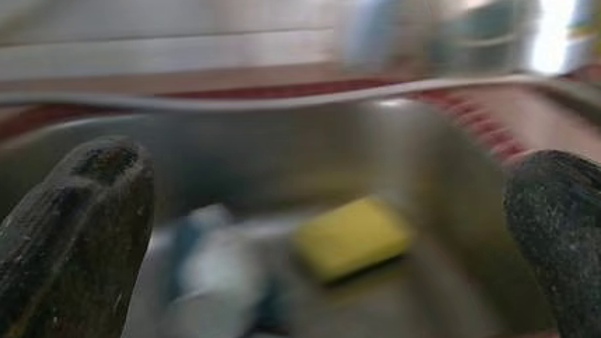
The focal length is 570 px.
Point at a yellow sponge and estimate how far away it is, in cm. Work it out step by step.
Location: (362, 234)
Edge pixels: (303, 257), (401, 219)
Size in the image = sqrt((401 - 303)^2 + (257 - 219)^2) = 105 px
Physical size ≈ 10.5 cm
Depth = focal length * physical size / size in the image = 570 * 10.5 / 105 = 57.0 cm
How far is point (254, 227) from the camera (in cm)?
56.6
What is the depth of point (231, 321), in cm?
42.8
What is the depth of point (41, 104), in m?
0.509
